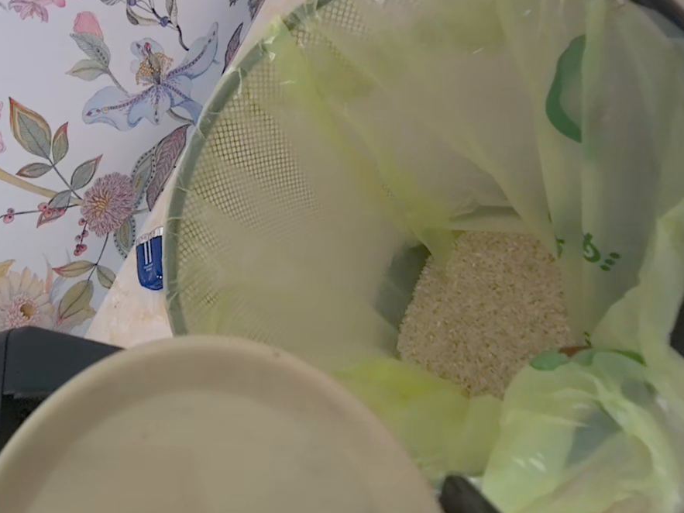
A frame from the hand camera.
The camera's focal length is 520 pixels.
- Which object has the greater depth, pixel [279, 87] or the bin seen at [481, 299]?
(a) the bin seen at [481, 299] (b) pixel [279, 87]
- (a) the bin seen at [481, 299]
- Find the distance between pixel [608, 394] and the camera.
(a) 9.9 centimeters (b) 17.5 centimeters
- (b) 17.5 centimeters
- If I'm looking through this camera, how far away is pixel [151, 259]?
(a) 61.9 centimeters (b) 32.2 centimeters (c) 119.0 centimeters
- (a) 61.9 centimeters
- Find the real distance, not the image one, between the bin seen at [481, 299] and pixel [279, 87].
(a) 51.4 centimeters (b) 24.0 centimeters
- (b) 24.0 centimeters
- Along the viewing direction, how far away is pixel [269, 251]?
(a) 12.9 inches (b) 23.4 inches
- (a) 12.9 inches
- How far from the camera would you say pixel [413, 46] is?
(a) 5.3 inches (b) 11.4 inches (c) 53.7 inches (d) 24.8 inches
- (b) 11.4 inches
